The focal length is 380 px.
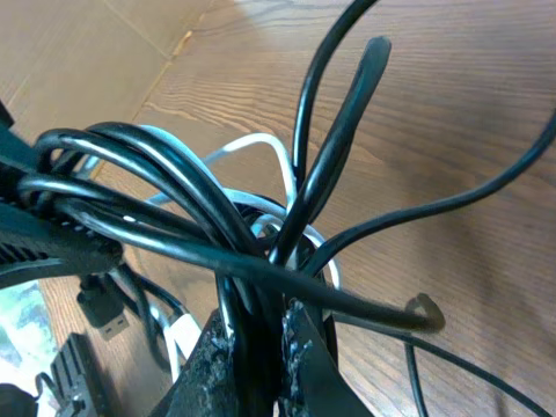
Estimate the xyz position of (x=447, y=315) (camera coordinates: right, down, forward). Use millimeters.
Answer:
(117, 75, 271)

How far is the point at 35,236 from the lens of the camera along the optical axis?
3.93 inches

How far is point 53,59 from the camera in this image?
2.383 ft

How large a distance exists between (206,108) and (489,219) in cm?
49.0

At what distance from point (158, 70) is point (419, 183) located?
28.94 inches

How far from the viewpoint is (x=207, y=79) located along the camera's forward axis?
0.70 m

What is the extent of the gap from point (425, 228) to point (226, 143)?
0.33m

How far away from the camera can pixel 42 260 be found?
0.12m

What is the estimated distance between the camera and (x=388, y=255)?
1.041 ft

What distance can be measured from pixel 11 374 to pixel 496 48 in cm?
113.7

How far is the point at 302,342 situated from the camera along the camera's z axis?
7.4cm

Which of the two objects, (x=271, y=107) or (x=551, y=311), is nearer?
(x=551, y=311)

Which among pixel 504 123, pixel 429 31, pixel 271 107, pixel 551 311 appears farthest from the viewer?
pixel 271 107

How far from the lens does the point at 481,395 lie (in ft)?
0.78

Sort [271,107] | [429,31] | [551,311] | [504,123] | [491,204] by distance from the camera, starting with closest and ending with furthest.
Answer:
[551,311] → [491,204] → [504,123] → [429,31] → [271,107]

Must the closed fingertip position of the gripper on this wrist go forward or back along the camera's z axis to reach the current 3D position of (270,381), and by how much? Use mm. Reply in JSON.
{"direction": "back", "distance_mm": 29}

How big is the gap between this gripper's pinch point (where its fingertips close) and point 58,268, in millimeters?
67

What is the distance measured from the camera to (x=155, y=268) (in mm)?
521

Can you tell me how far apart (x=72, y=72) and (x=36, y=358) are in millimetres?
702

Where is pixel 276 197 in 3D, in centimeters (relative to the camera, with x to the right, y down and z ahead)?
(-0.3, -1.3, 43.2)

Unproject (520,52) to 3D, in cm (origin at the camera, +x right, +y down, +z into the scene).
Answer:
(20.3, -13.1, 32.9)

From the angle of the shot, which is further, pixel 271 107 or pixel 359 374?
pixel 271 107

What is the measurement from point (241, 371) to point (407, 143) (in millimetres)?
324

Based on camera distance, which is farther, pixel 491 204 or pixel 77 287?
pixel 77 287

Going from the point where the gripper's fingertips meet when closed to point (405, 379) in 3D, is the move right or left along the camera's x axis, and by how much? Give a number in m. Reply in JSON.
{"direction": "right", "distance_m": 0.096}

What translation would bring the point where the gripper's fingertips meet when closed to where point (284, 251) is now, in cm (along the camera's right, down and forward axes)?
(0.9, -2.3, 0.3)

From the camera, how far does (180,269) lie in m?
0.48
